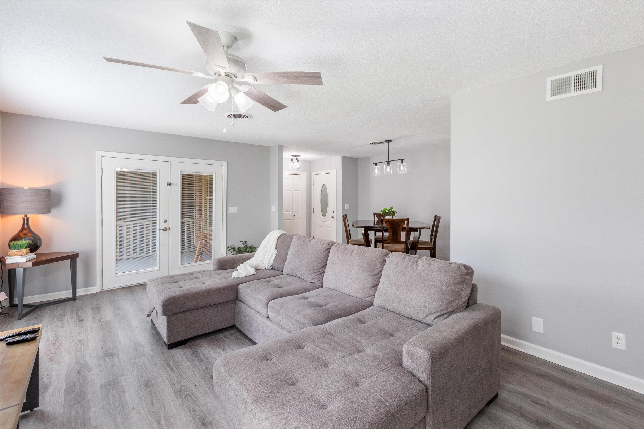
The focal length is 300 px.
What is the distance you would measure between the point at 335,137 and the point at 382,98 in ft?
6.46

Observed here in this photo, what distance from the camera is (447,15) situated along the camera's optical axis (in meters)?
1.74

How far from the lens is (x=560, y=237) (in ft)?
7.80

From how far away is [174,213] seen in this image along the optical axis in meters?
4.76

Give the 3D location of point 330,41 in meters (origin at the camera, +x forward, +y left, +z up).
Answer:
(2.02, -0.06, 1.18)

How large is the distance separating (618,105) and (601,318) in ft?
5.07

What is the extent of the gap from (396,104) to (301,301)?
2.39m

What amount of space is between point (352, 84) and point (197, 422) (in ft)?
9.32

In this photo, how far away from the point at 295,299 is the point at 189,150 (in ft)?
11.8

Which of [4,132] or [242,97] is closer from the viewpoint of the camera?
[242,97]

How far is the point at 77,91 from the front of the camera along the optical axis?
2875 millimetres

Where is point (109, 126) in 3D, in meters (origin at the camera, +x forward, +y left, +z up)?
(4.21, 3.02, 1.26)

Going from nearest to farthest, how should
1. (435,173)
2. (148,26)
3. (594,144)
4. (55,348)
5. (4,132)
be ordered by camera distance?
(148,26)
(594,144)
(55,348)
(4,132)
(435,173)

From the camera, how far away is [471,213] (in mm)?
2914

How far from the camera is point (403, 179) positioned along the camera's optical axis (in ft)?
21.9

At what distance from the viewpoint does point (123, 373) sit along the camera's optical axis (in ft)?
7.34

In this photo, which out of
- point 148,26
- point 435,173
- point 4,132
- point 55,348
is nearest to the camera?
point 148,26

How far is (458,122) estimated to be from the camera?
3.00 metres

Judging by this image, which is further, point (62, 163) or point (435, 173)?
point (435, 173)

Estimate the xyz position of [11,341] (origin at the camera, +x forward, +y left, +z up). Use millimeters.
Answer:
(1689, 1772, -724)

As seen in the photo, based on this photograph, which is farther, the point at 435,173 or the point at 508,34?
the point at 435,173

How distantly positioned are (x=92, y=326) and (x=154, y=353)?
1077mm

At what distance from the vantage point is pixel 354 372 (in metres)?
1.42
